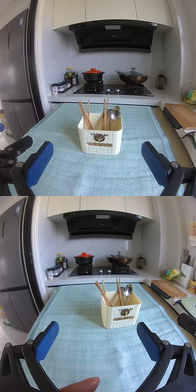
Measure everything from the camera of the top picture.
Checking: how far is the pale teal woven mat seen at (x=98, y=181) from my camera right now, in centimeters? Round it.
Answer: 27 cm from the camera.
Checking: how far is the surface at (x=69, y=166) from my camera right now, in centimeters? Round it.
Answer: 33 cm from the camera.
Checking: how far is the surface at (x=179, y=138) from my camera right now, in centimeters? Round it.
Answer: 41 cm from the camera.
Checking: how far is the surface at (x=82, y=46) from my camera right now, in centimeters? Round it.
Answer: 122 cm from the camera.
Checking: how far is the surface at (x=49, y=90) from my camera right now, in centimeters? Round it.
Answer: 101 cm from the camera.
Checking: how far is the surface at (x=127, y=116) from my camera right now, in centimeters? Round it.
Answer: 68 cm from the camera.
